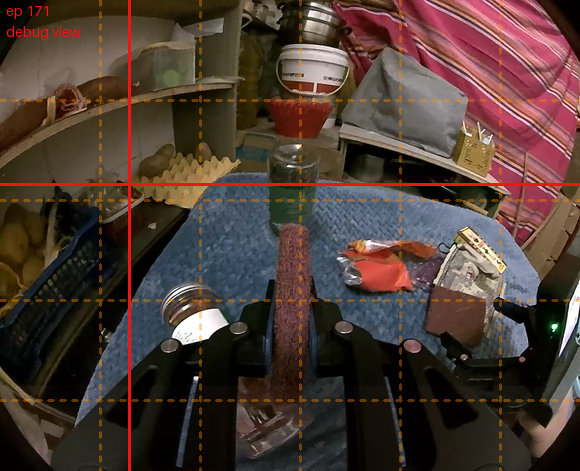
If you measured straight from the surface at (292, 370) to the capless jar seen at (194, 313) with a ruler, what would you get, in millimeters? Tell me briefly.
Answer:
Looks like 102mm.
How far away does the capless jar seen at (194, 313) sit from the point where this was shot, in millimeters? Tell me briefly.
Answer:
151mm or so.
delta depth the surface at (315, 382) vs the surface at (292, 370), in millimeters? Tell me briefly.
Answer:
Roughly 78mm farther from the camera.
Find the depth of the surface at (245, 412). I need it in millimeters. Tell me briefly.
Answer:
Depth: 104mm.
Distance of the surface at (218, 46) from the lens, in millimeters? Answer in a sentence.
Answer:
That's 486mm.
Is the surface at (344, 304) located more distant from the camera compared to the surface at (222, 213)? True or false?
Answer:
False
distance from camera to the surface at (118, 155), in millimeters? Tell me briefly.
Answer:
488mm or so.
